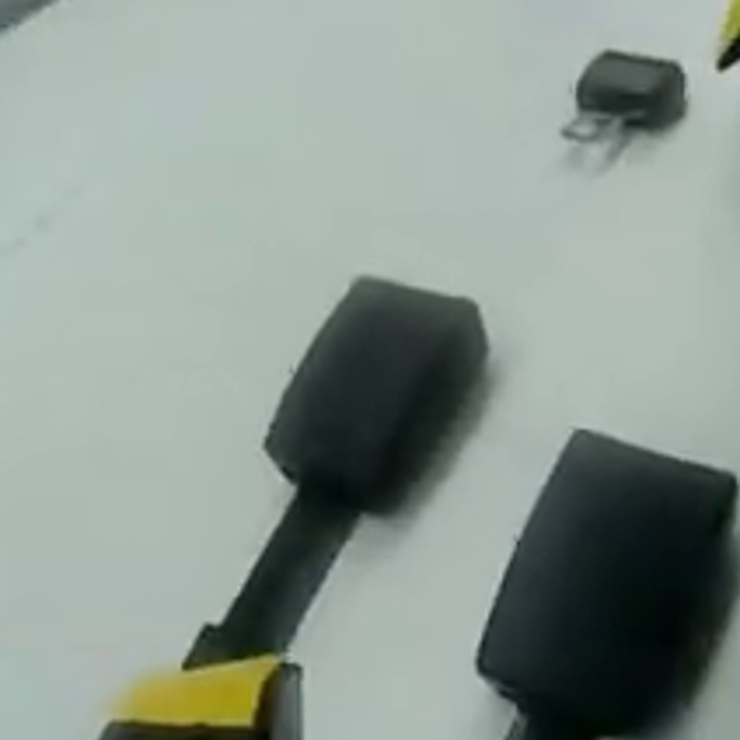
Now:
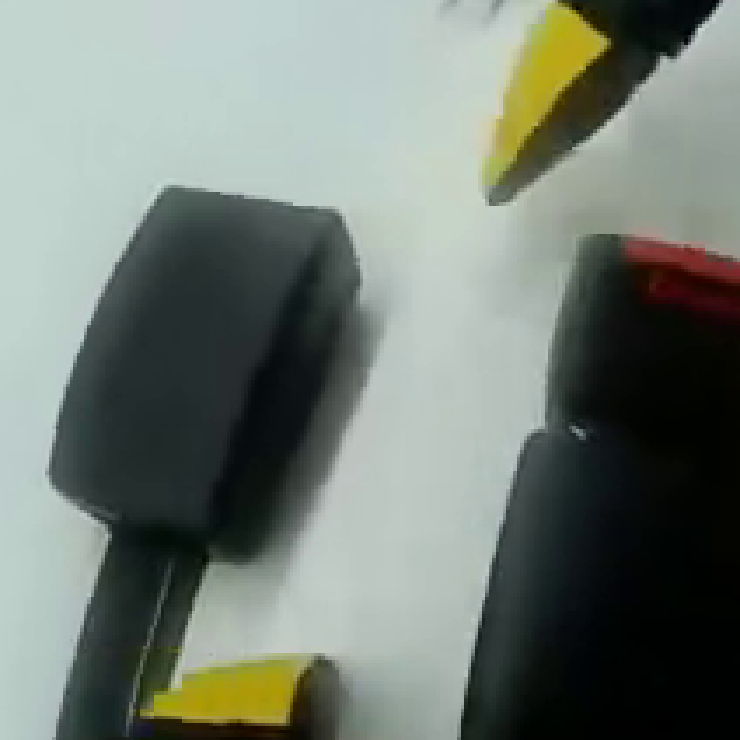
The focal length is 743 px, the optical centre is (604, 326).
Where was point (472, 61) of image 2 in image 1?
[591, 199]
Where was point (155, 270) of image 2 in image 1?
[349, 328]
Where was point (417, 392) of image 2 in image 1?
[519, 425]
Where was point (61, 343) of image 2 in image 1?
[272, 374]
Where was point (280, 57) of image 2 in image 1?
[443, 188]
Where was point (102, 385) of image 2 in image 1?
[308, 395]
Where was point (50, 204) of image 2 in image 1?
[265, 280]
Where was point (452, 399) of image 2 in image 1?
[542, 431]
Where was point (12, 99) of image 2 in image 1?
[231, 199]
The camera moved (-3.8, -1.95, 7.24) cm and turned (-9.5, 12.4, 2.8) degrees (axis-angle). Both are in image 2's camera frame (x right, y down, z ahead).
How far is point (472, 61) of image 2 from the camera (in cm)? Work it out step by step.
Match in image 1: (591, 199)
Lens distortion: too large to triangulate
Estimated depth ≈ 24.3 cm
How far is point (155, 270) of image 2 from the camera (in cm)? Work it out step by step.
Match in image 1: (349, 328)
Lens distortion: too large to triangulate
Estimated depth ≈ 13.8 cm
